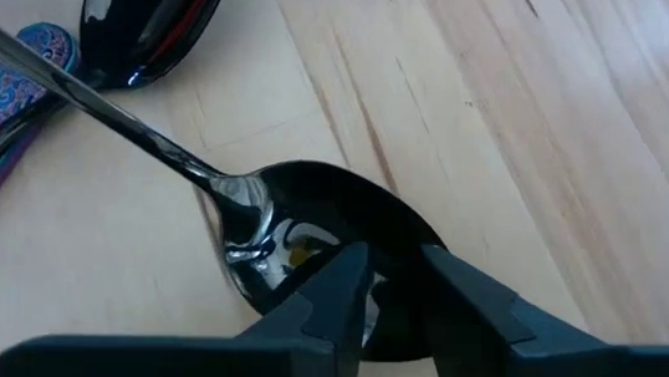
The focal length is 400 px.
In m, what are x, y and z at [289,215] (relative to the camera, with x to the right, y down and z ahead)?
(-0.011, 0.007, 0.100)

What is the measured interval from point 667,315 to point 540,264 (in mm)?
36

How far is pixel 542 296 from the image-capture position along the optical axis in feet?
0.343

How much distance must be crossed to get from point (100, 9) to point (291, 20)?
0.053 meters

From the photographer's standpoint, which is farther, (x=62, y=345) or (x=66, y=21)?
(x=66, y=21)

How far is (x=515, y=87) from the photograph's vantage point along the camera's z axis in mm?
115

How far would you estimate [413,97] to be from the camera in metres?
0.115

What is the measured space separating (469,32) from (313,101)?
0.051m

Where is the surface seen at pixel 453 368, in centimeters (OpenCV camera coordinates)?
(2.4, 3.7, 8.1)

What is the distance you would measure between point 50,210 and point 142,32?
5.4cm

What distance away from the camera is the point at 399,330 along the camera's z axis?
94 millimetres

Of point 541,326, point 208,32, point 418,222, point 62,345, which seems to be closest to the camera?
point 62,345

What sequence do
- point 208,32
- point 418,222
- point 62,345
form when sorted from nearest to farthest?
1. point 62,345
2. point 418,222
3. point 208,32

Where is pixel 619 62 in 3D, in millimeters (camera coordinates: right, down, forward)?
(85, -37, 117)

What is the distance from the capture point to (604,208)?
10.9 centimetres

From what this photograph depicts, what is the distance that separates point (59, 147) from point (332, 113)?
7.6 centimetres

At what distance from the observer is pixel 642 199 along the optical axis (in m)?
0.109

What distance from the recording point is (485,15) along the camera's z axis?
0.392 feet

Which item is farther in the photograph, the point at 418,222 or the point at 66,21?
the point at 66,21

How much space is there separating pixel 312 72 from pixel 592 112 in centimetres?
8.2

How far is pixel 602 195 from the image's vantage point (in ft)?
0.359

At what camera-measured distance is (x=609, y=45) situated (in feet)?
0.386

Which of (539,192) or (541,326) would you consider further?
(539,192)
